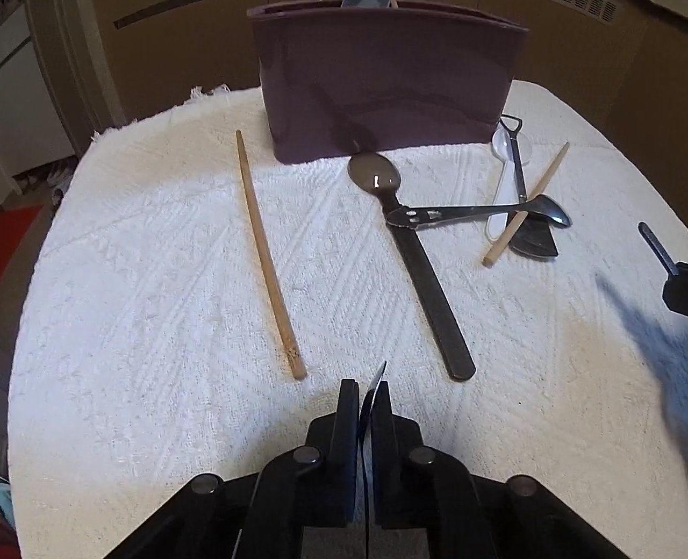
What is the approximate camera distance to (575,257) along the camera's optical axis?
6.80 inches

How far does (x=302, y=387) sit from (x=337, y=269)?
62mm

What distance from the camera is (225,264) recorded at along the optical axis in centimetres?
16.9

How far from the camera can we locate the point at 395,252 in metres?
0.172

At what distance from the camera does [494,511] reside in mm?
57

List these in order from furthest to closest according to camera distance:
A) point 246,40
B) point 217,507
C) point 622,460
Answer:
point 246,40, point 622,460, point 217,507

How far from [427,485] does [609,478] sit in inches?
4.63

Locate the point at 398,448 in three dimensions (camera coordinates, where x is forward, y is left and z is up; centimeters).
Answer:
(8.2, -1.5, -4.6)

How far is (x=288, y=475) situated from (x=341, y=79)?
0.200 metres

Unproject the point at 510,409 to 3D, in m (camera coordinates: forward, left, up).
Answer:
(0.123, -0.072, -0.056)

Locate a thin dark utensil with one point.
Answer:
(375, 391)

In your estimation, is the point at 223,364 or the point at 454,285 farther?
the point at 454,285

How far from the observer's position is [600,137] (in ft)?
0.934

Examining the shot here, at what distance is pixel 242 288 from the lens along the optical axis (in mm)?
160

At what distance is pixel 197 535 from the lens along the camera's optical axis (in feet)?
0.158

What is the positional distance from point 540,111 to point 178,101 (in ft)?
2.902

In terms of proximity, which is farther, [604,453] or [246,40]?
[246,40]

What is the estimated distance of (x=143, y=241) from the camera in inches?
7.17
